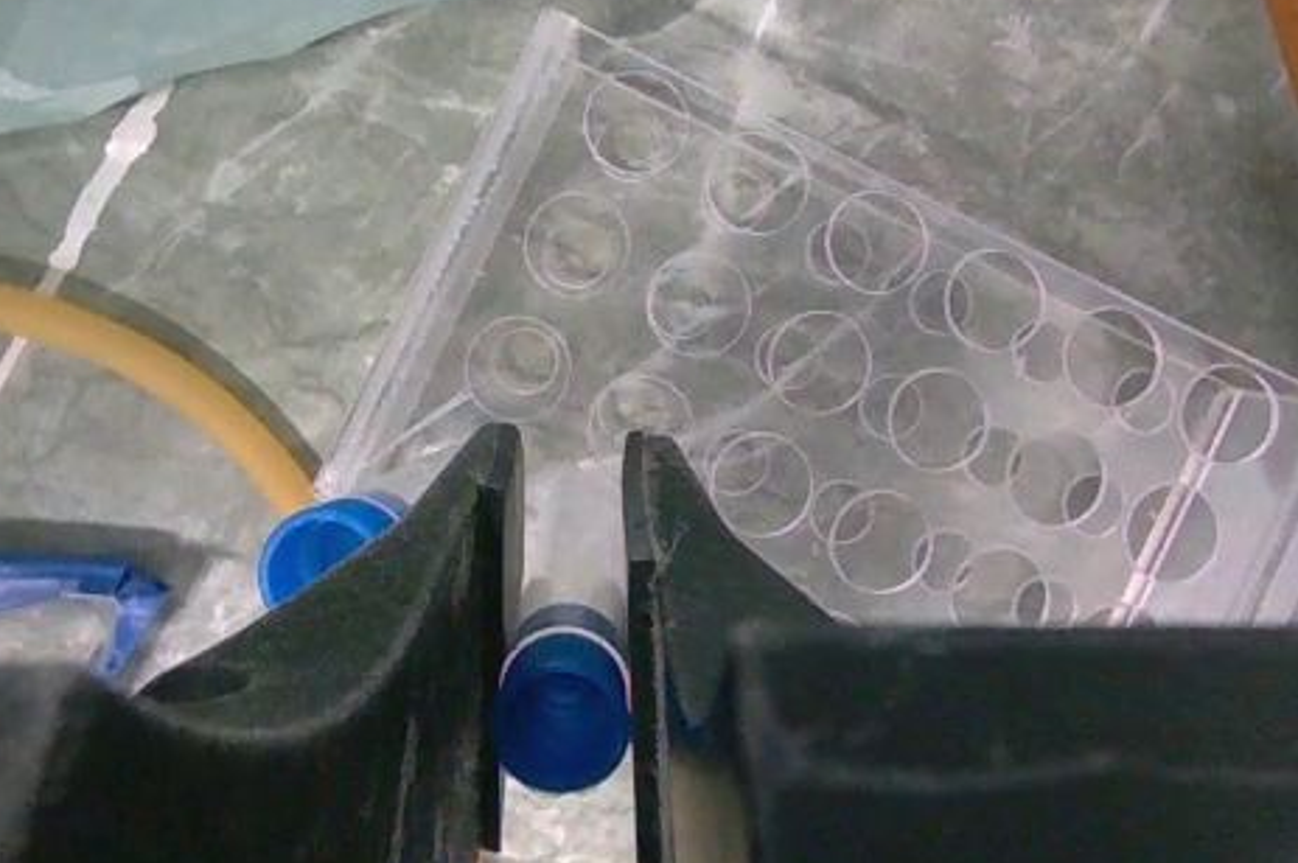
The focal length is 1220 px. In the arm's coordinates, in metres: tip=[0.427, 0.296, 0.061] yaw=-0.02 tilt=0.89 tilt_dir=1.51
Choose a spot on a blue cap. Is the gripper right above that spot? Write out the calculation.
Blue cap: pixel (559, 727)
Going straight down, the gripper lands at: (578, 427)
Gap right in the image ~ -0.002 m
Gap up in the image ~ -0.020 m
Image right, in the arm's axes = (cos(yaw), sin(yaw)) = (cos(-0.02), sin(-0.02)) = (1.000, -0.020)
Image up, in the arm's axes = (-sin(yaw), cos(yaw)) = (0.020, 1.000)
Move = gap right * image right + gap up * image up = -0.002 * (1.000, -0.020) + (-0.020) * (0.020, 1.000) = (-0.002, -0.020) m
Target = tip + move = (0.427, 0.296) + (-0.002, -0.020) = (0.425, 0.276) m
Distance to move = sqrt((-0.002)**2 + (-0.020)**2) = 0.02010 m
Lined up (within 0.02 m)? 0.02010 >= 0.02, so no
